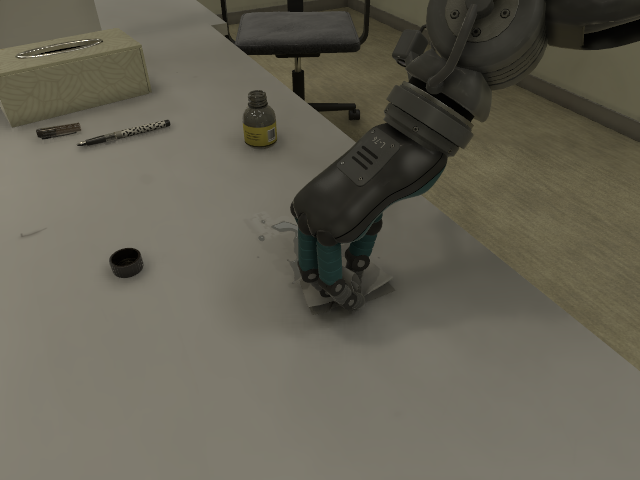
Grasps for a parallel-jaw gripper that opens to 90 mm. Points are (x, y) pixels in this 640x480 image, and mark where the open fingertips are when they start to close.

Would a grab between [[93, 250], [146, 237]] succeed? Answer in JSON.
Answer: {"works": false, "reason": "misses"}

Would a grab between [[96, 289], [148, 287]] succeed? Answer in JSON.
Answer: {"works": false, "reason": "misses"}

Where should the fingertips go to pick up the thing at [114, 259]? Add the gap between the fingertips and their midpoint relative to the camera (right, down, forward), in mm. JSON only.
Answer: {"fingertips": [[99, 274], [155, 258]], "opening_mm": 50, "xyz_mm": [-176, 24, 468]}

